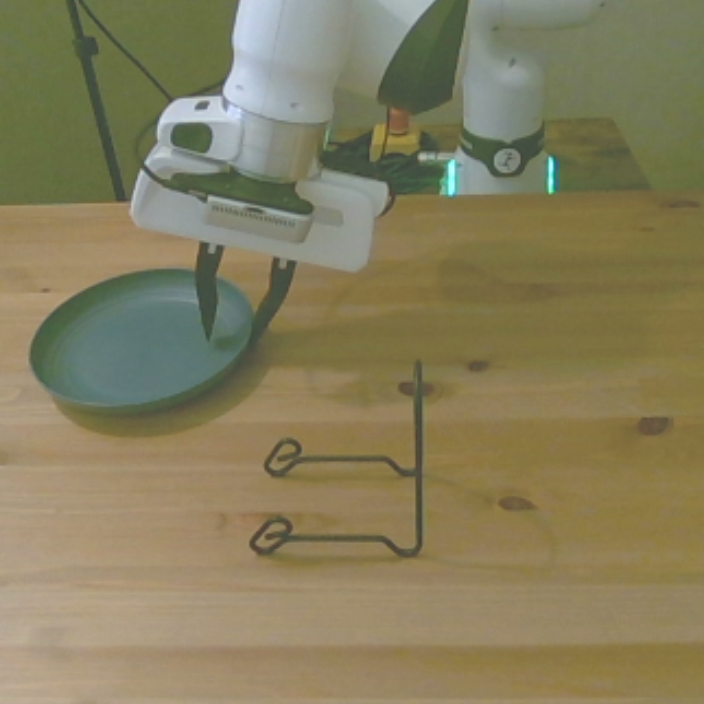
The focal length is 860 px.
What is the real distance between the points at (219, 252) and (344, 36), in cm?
21.1
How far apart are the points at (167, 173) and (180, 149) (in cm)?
3.2
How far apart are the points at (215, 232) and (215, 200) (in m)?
0.029
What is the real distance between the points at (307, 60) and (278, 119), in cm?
4.9
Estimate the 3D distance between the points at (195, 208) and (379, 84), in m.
0.180
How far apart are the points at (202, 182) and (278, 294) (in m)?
0.119
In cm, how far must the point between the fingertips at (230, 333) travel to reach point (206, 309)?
3.7
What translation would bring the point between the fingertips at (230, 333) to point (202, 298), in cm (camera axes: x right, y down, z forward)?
-2.0, -3.3, -2.9
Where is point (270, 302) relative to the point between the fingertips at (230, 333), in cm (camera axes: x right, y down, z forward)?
3.8, -2.9, -2.6
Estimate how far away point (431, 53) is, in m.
0.671
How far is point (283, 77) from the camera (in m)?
0.620
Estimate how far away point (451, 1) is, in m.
0.686
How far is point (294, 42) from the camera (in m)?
0.607
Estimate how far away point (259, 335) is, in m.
0.755
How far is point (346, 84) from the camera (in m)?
0.708
